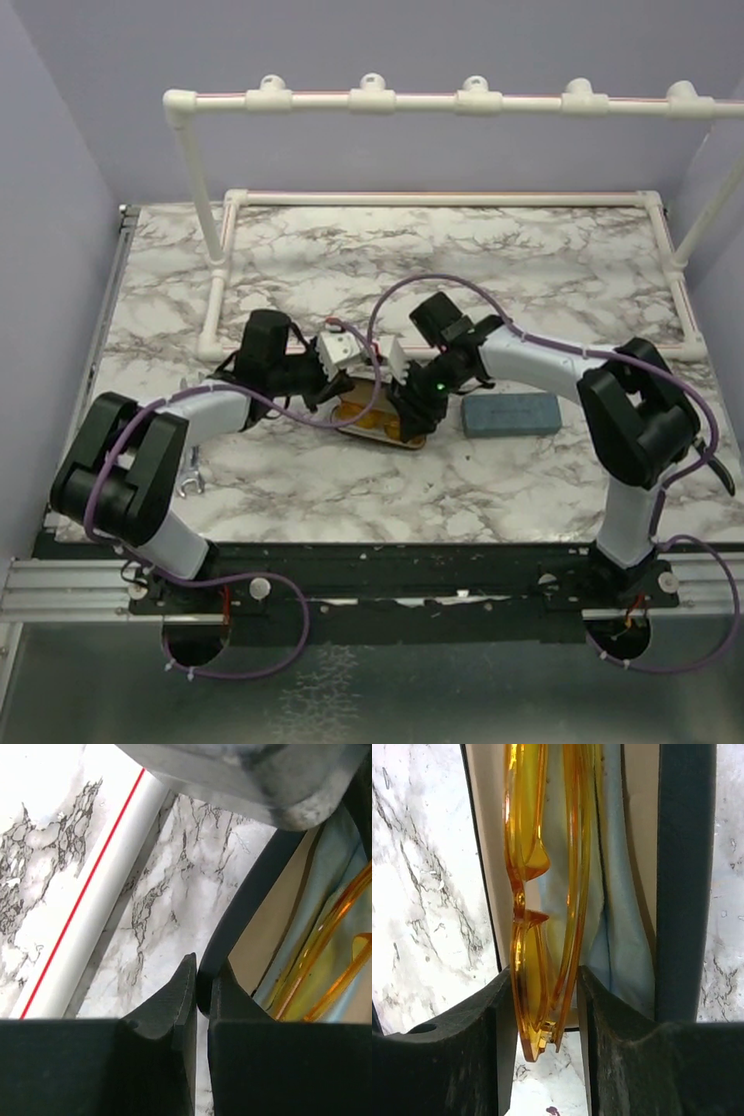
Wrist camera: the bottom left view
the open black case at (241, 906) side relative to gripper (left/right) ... Right
